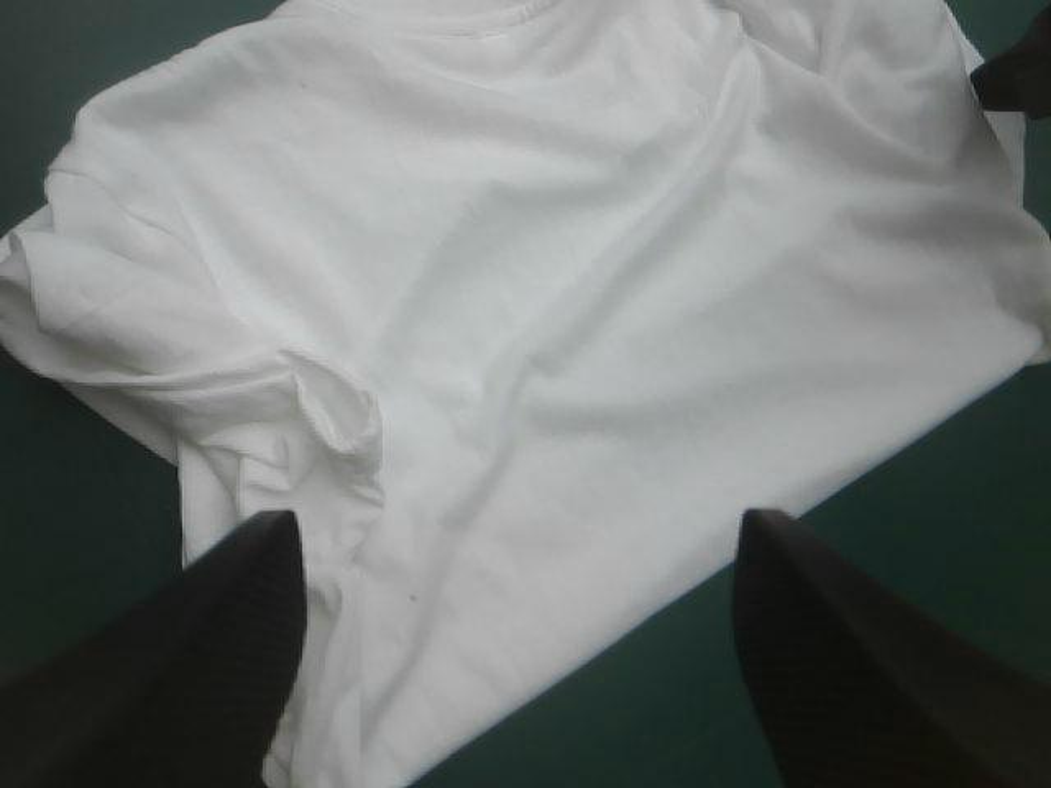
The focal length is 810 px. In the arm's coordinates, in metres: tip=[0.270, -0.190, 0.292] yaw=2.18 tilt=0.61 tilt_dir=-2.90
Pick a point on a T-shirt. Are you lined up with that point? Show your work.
T-shirt: at (575, 296)
Spot straight below the gripper: (398, 544)
Gap right in the picture ~ 0.078 m
Gap up in the picture ~ 0.104 m
Picture right, in the arm's axes = (cos(yaw), sin(yaw)) = (cos(2.18), sin(2.18)) = (-0.572, 0.820)
Picture up, in the arm's axes = (-sin(yaw), cos(yaw)) = (-0.820, -0.572)
Move = gap right * picture right + gap up * picture up = 0.078 * (-0.572, 0.820) + 0.104 * (-0.820, -0.572) = (-0.130, 0.004) m
Target = tip + move = (0.270, -0.190) + (-0.130, 0.004) = (0.140, -0.186) m
Length of the move = sqrt((-0.130)**2 + 0.004**2) = 0.130 m
Lined up (within 0.02 m)? 0.130 >= 0.02, so no
